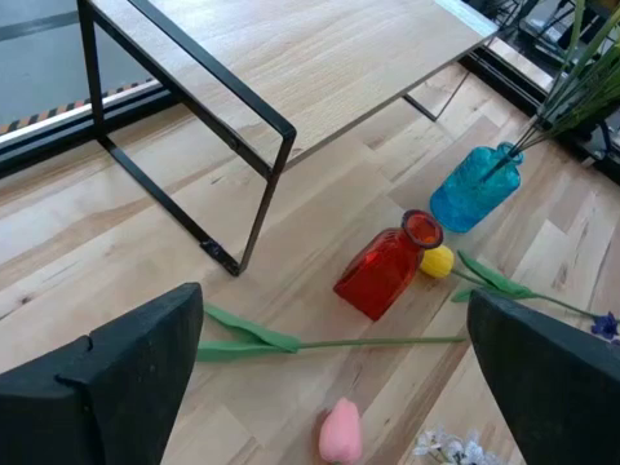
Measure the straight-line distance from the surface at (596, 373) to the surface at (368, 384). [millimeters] Roughly 319 mm.
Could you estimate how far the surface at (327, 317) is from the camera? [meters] It's 0.390 m away.
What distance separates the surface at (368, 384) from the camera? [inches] The depth is 14.4 in.
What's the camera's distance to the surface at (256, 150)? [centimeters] Roughly 26.8 cm.
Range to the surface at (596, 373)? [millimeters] Looks like 67 mm.
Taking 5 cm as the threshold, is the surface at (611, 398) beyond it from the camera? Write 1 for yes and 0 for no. 1
